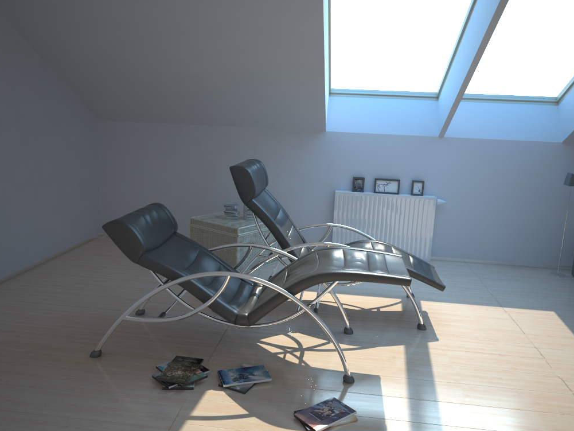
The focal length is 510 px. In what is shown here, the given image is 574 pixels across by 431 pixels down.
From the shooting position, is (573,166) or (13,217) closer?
(13,217)

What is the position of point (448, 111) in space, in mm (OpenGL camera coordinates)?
(1745, 1126, -5487)

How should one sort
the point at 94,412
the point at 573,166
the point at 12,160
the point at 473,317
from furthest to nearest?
1. the point at 573,166
2. the point at 12,160
3. the point at 473,317
4. the point at 94,412

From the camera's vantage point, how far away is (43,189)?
5.37 m

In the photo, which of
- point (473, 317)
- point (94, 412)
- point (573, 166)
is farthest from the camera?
point (573, 166)

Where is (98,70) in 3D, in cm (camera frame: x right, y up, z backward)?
(-197, 151, -530)

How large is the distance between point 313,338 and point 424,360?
0.83 meters

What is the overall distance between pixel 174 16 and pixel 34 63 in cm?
173

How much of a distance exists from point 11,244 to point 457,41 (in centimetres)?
485

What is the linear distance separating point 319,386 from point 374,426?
0.49m

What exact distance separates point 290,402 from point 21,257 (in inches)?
135

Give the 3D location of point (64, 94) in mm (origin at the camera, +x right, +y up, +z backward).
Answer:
(-2474, 1346, -5649)

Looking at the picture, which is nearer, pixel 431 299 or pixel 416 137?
pixel 431 299

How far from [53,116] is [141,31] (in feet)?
5.24

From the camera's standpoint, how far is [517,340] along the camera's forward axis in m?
4.04

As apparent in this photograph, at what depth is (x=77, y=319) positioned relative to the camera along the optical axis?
4057 millimetres

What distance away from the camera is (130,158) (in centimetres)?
650

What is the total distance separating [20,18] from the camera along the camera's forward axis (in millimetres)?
4567

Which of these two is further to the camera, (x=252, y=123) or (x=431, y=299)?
(x=252, y=123)

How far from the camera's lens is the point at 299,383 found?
3.24m

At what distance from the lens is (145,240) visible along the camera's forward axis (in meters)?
3.40

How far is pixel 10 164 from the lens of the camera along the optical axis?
4807mm

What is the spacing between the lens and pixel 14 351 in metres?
3.48
